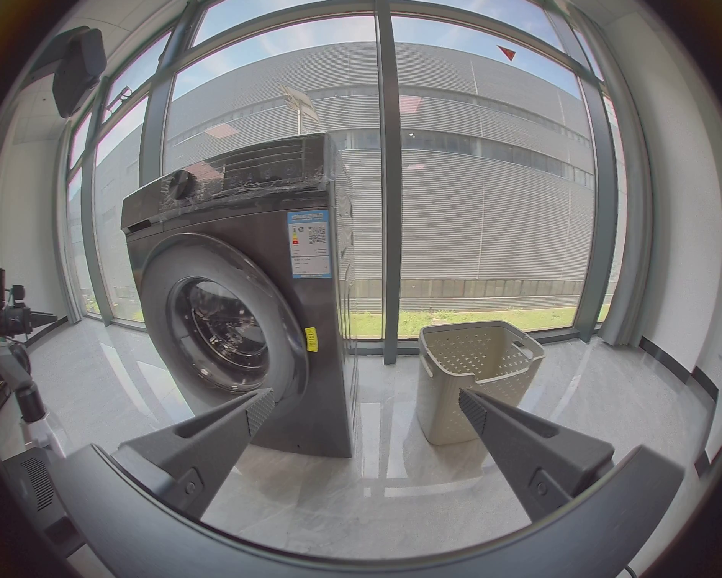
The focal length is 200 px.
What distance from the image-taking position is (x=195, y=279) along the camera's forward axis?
34.6cm

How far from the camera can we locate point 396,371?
3.017 ft

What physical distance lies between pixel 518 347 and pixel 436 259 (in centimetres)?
52.7

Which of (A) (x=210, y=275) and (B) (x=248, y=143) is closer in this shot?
(A) (x=210, y=275)

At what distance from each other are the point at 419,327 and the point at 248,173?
39.19 inches

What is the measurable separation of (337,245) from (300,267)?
71mm

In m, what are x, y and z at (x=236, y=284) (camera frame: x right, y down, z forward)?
(-0.233, -0.010, 0.337)

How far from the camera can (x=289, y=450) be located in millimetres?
511

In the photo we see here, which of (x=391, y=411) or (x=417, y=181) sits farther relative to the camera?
(x=417, y=181)

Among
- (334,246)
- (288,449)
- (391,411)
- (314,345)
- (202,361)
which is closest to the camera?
(334,246)

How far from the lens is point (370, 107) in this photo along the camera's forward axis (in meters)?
0.735

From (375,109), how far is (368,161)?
0.267 metres

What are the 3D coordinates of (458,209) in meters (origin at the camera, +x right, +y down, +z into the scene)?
(0.450, -0.370, 0.833)

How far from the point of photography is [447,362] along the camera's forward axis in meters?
0.685

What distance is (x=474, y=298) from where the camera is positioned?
0.980 m

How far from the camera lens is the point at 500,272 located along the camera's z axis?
0.930m

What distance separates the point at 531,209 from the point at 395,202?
777mm

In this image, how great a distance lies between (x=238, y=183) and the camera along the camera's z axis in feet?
0.888

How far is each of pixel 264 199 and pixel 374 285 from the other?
0.743 metres

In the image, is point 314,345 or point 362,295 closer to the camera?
point 314,345

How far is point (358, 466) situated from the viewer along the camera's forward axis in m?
0.488

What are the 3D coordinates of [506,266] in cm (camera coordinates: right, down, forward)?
(77.5, -12.4, 91.8)

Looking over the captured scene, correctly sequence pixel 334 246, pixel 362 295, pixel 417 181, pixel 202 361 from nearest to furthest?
pixel 334 246 < pixel 202 361 < pixel 417 181 < pixel 362 295
